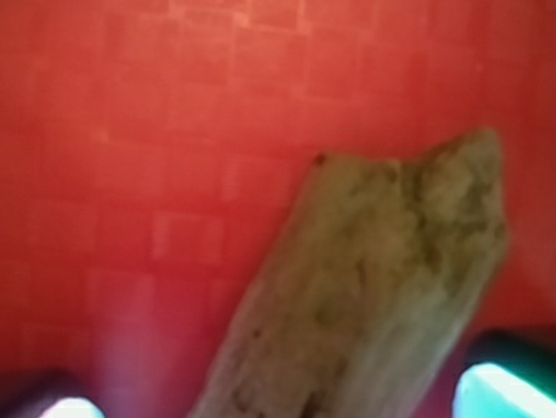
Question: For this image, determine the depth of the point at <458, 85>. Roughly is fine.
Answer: Approx. 7 centimeters

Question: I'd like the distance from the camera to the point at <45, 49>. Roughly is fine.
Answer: Approx. 6 centimeters

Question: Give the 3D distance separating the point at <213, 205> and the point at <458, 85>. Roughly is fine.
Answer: Approx. 4 centimeters

